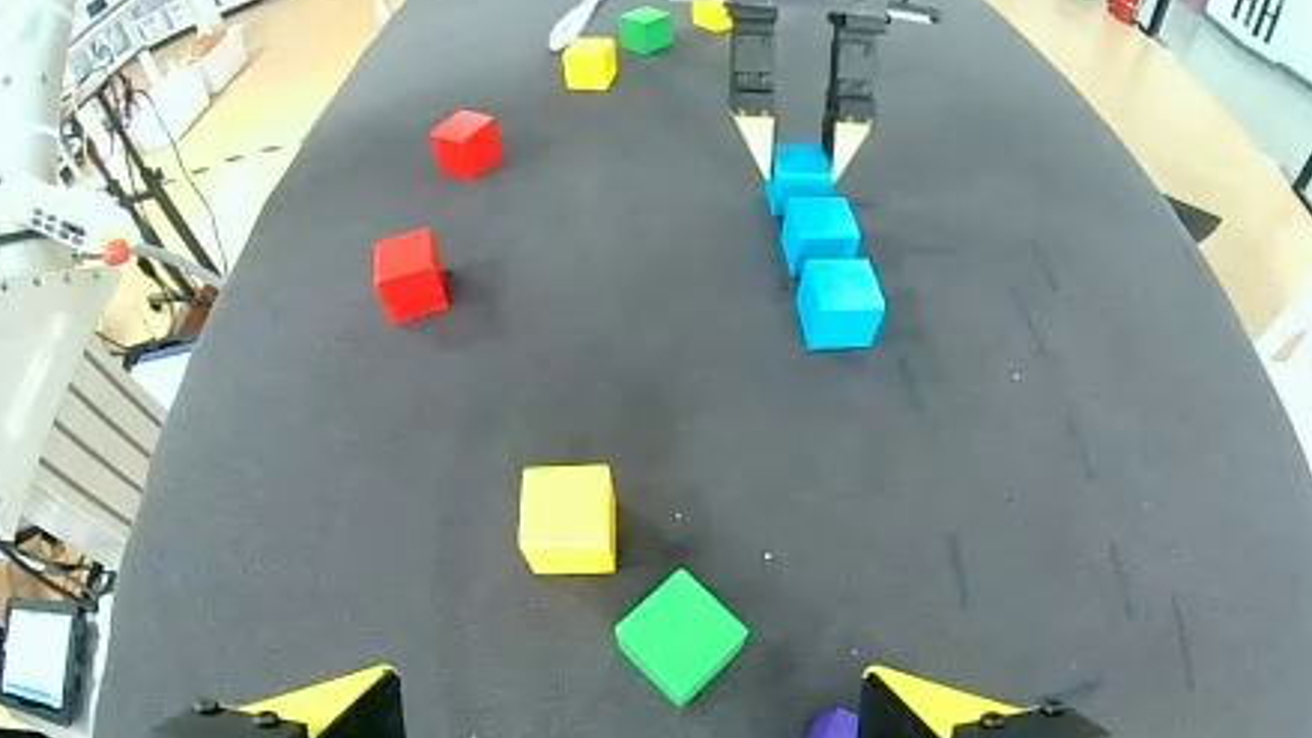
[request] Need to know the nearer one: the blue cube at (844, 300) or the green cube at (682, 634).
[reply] The green cube
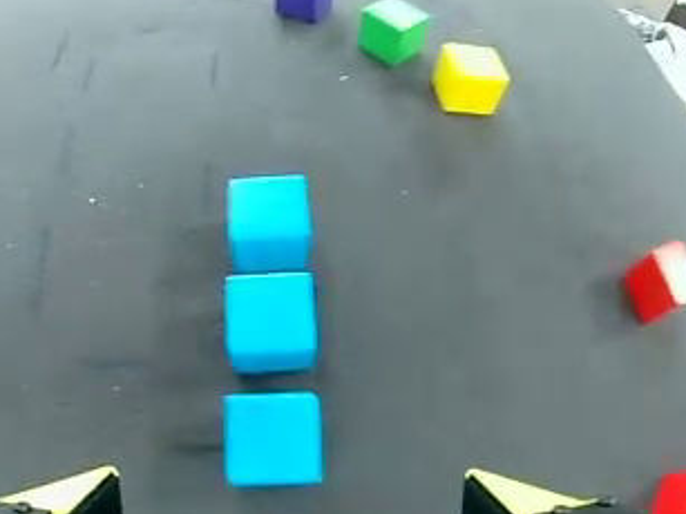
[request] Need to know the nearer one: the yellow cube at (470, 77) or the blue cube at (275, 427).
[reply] The blue cube
